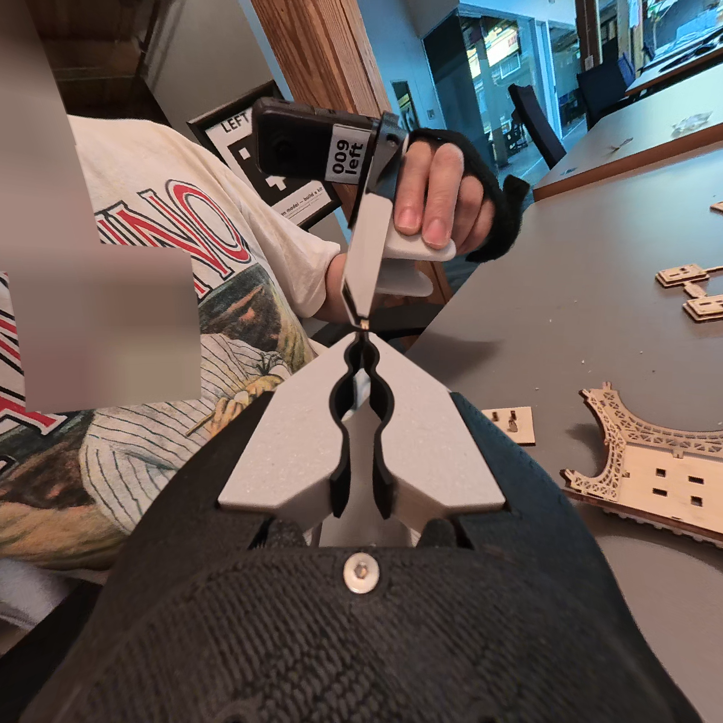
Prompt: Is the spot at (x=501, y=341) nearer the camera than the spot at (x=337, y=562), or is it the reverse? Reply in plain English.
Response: the spot at (x=337, y=562)

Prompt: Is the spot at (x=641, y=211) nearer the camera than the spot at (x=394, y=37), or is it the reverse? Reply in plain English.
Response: the spot at (x=641, y=211)

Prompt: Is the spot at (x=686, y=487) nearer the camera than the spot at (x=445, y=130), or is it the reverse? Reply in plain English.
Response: the spot at (x=686, y=487)

